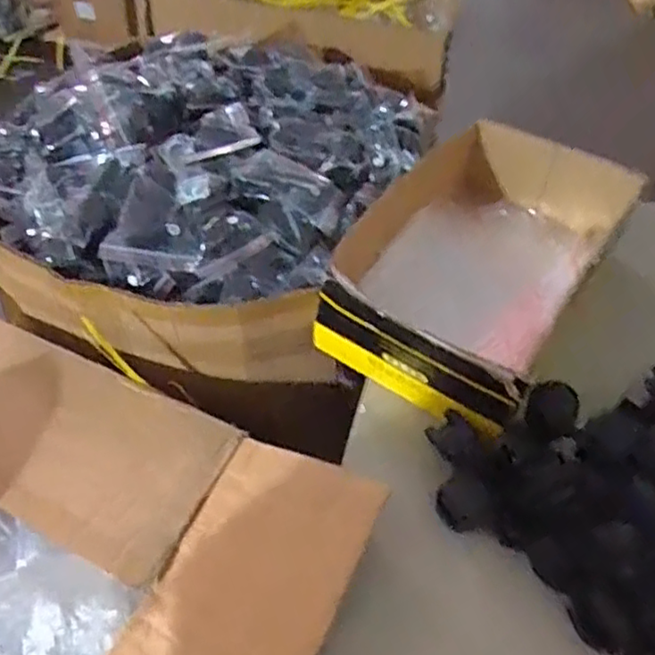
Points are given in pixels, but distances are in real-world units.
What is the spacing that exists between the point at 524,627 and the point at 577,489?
0.375ft

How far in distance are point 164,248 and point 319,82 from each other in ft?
1.23

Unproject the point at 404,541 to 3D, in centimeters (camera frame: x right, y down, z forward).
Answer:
(6.0, 16.6, 52.2)

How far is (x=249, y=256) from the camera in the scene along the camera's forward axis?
2.274 feet

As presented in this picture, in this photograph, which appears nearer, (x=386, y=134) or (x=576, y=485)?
(x=576, y=485)

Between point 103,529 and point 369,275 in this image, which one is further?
point 369,275

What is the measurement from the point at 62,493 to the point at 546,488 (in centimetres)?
42.8

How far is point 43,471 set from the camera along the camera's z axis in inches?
24.43

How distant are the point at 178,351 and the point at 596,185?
521mm

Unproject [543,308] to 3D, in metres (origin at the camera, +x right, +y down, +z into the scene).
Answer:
(0.206, -0.019, 0.640)

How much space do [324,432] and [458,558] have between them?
0.40 m

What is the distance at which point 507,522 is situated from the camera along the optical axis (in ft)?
1.75

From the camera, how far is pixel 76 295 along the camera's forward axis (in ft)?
2.26

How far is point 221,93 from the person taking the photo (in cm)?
81.9

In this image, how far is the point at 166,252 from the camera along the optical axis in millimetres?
668

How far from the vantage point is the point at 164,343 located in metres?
0.70

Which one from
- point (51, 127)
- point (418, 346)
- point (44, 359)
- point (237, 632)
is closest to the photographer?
point (237, 632)

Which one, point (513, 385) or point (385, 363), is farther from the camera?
point (385, 363)

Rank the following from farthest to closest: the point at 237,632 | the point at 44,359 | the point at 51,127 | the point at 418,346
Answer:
1. the point at 51,127
2. the point at 44,359
3. the point at 418,346
4. the point at 237,632

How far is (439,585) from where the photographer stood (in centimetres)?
51.3

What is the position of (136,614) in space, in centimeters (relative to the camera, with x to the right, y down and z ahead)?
(-16.0, 23.9, 55.3)

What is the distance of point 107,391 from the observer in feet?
2.21

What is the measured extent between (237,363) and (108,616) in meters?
0.27
